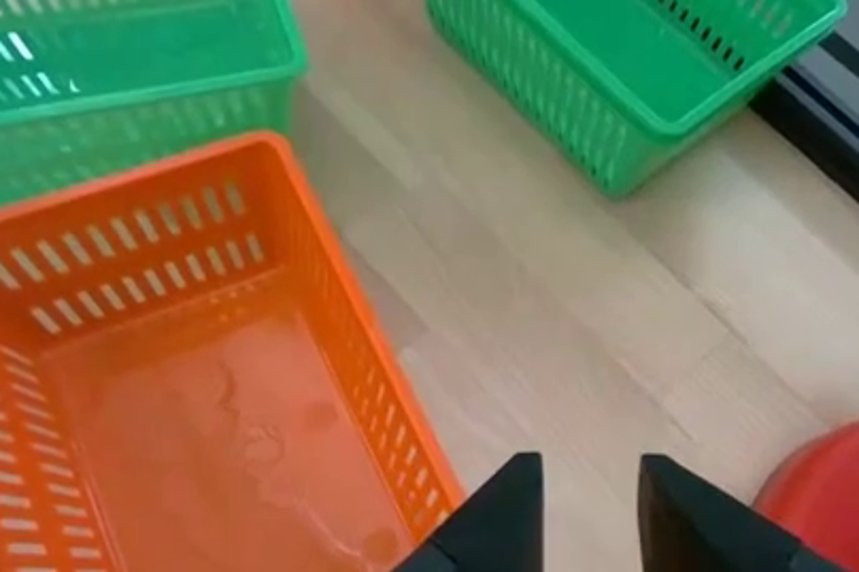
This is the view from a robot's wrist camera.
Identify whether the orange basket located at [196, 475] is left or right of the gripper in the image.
Looks like left.
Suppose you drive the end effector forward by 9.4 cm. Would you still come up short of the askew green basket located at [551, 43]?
Yep
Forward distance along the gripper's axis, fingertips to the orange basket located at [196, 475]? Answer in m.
0.111 m ahead.
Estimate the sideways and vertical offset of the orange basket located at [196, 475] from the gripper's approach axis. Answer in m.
The in-plane displacement from the gripper axis to the orange basket located at [196, 475] amounts to 0.124 m left and 0.056 m down.
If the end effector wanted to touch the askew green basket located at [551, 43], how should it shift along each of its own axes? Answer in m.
Go 0.002 m left, 0.083 m up and 0.182 m forward.
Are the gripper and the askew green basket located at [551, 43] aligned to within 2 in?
Nope
